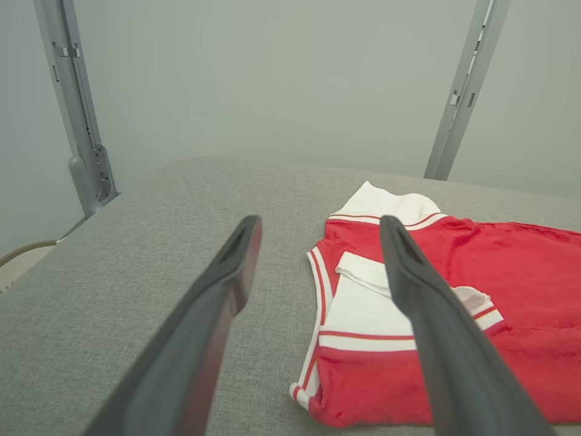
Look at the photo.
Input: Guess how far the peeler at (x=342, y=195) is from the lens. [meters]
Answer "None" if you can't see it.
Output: None
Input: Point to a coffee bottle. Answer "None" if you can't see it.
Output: None
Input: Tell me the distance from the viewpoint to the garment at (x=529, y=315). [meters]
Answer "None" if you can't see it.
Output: Roughly 0.255 meters.
